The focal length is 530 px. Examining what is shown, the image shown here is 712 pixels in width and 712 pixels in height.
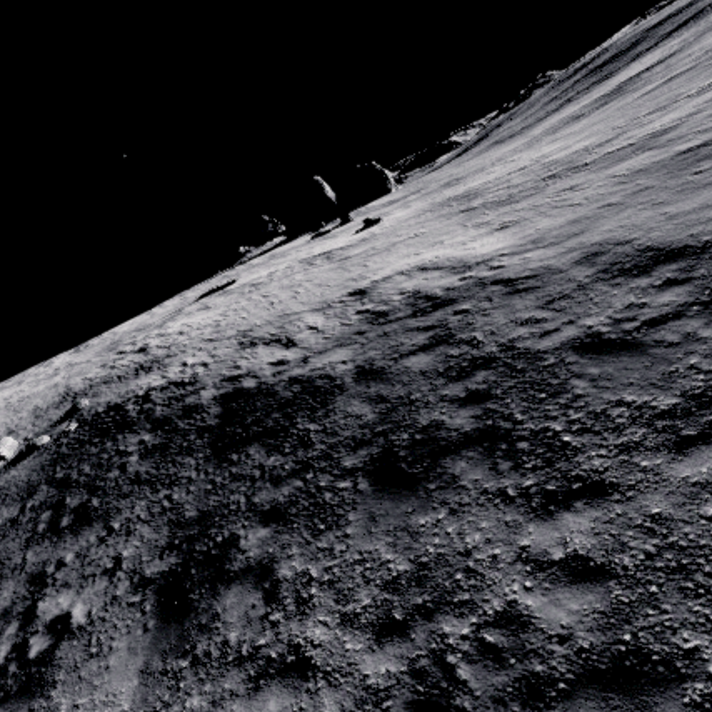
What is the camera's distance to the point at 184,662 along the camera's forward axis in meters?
8.15

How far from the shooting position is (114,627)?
9694 millimetres

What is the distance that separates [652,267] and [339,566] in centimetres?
779

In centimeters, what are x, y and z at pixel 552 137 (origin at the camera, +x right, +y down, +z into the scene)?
(1483, -1646, 3757)

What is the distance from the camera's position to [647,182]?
1384 cm

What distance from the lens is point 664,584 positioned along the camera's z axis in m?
4.85

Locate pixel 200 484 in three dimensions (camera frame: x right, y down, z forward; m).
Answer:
(-3.33, 2.78, 12.51)

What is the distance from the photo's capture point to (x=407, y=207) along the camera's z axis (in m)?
44.1

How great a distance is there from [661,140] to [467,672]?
59.4 feet

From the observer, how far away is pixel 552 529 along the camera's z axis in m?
6.14

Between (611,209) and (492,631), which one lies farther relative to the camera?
(611,209)

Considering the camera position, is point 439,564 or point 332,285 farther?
point 332,285

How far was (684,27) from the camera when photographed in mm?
52768

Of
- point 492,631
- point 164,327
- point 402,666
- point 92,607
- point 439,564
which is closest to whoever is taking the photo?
point 492,631

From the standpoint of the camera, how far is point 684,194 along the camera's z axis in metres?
11.7

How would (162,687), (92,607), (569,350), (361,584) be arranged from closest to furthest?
(361,584) < (162,687) < (569,350) < (92,607)

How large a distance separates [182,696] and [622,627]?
5.74m

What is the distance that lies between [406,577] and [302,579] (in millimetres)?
1861

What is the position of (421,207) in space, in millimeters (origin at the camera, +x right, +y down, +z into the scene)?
(4738, -10660, 37093)

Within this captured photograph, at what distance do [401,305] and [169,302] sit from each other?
42.2m

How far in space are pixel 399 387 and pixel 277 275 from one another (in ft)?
72.0

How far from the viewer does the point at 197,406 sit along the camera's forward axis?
16.6m

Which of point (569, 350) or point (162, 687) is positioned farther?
point (569, 350)
